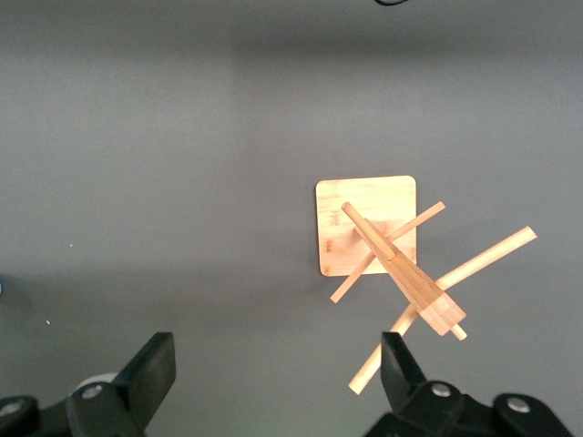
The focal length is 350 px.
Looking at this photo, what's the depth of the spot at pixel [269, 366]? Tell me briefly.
The camera is 63.4 centimetres from the spot at pixel [269, 366].

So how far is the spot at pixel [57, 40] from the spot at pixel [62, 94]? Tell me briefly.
I get 8.1 centimetres.

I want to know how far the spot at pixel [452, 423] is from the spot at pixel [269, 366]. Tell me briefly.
That's roughly 58.9 centimetres.

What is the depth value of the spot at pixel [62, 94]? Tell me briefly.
That's 56.3 centimetres.

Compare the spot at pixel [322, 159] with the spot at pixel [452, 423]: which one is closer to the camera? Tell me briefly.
the spot at pixel [452, 423]

